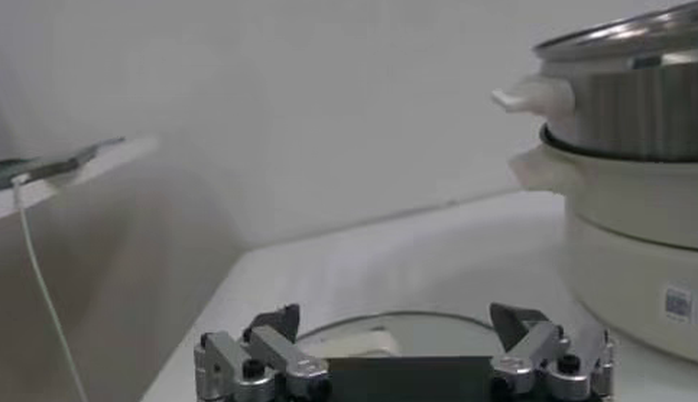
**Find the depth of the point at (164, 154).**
The camera is 73.3 cm from the point at (164, 154).

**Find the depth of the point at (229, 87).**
The camera is 69.8 cm from the point at (229, 87).

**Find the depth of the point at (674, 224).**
The camera is 27.3 cm from the point at (674, 224).

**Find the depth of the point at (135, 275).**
The camera is 79.5 cm from the point at (135, 275).

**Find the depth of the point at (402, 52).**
The camera is 67.0 cm from the point at (402, 52).

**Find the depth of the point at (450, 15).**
The camera is 65.2 cm from the point at (450, 15).

